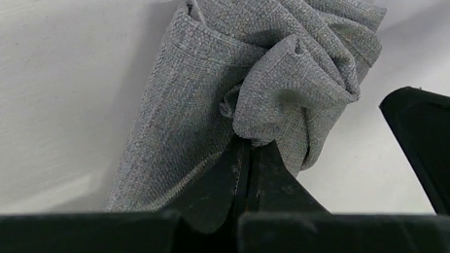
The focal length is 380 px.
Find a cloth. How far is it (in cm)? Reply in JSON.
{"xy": [277, 55], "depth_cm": 10.9}
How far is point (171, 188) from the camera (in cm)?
13.3
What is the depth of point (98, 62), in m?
0.117
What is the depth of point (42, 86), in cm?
11.2
